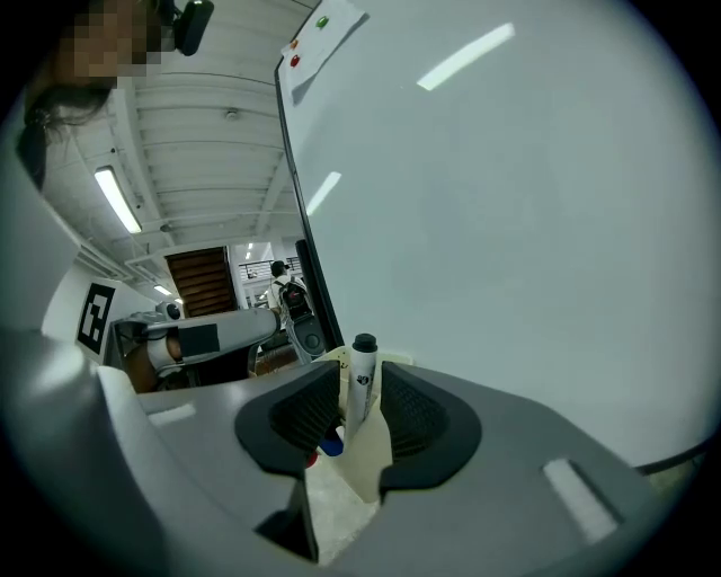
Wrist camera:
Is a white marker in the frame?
yes
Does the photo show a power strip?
no
